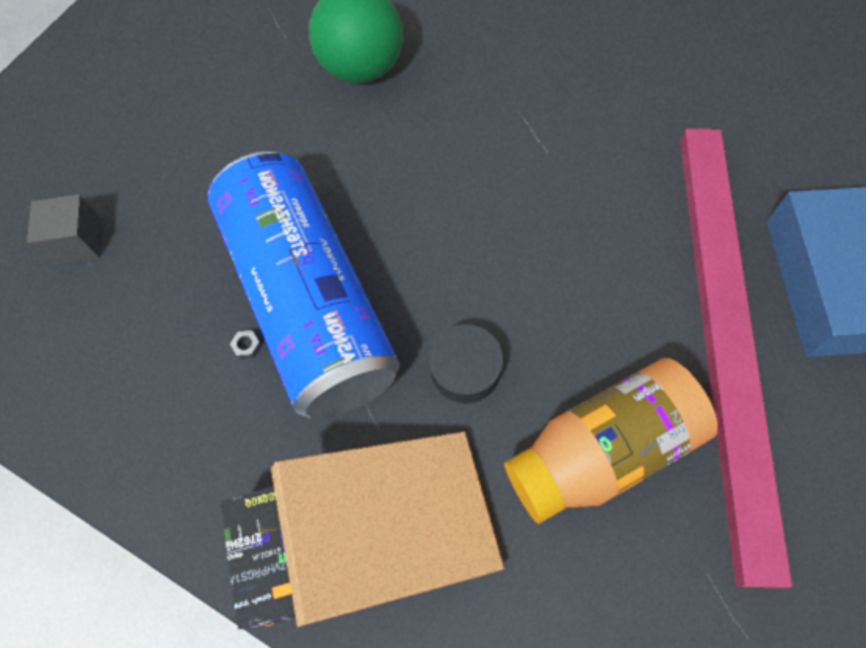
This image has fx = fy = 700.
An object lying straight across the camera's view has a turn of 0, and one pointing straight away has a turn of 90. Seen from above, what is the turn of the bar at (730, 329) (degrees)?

87°

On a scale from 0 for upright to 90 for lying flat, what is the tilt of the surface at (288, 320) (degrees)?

64°

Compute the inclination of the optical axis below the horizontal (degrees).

68°

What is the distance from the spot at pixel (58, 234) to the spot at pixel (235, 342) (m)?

0.112 metres

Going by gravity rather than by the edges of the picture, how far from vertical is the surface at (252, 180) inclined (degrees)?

90°

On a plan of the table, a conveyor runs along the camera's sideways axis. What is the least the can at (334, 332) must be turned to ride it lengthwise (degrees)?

64°

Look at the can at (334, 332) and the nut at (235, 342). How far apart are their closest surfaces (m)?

0.011 metres

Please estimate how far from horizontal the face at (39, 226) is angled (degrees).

0°

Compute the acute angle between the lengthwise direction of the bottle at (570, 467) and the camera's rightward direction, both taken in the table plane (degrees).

28°

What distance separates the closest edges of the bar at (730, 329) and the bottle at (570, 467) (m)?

0.010 metres

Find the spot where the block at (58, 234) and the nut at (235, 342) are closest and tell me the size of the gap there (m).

0.099 metres

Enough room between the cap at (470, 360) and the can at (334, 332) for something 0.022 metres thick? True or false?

False

